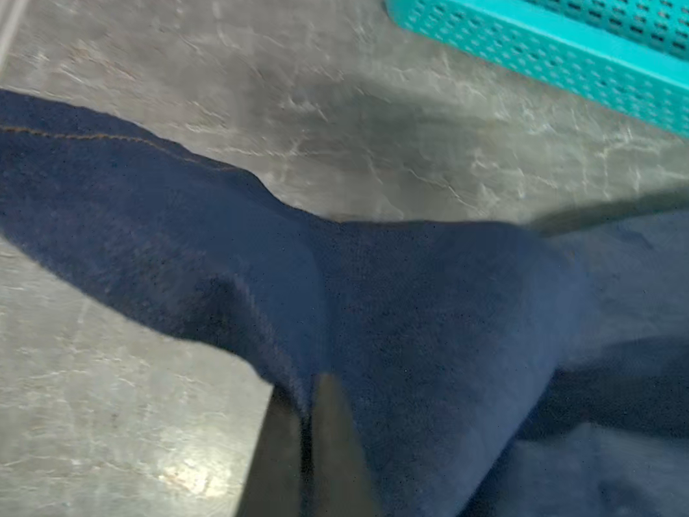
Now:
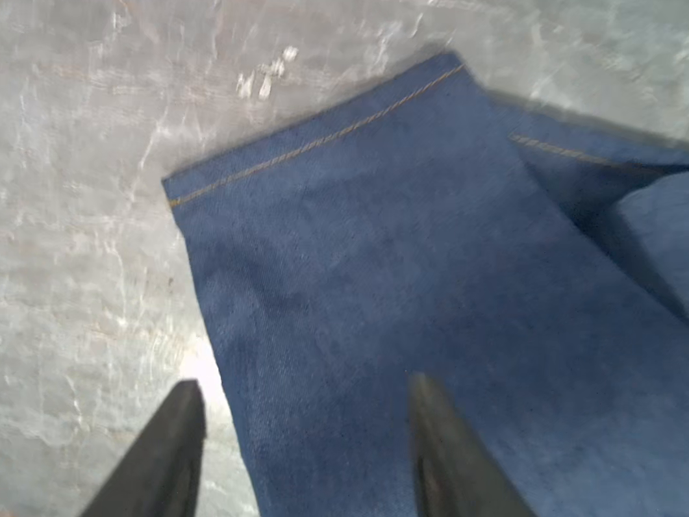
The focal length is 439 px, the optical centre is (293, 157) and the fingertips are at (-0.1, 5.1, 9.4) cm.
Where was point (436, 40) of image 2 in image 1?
[300, 182]
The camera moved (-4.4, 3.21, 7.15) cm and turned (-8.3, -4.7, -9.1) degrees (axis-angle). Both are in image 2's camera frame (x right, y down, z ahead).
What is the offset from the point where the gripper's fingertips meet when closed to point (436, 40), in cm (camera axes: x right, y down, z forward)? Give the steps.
Match in image 1: (300, 182)
Lens distortion: small
Without the rotation = (300, 182) rotated by (8.3, 4.7, 9.1) degrees = (337, 122)
Disparity in x = 337 - 436 = -99 px
Pixels from centre = 337 - 293 = 44 px
Depth = (focal length * move right - pixels from centre * move ahead) / disparity = (439 * (-4.4) - 44 * 7.15) / (-99) = (-1931.6 - 314.6) / (-99) = -2246.2 / (-99) = 22.7 cm
Right of the camera: about 7.4 cm
Down from the camera: about -5.6 cm
From the fingertips = (right, down, depth) - fingertips = (7.4, -5.6, 22.7) - (-0.1, 5.1, 9.4) = (7.5, -10.7, 13.3) cm
If I closed now, would that point be between the fingertips? no
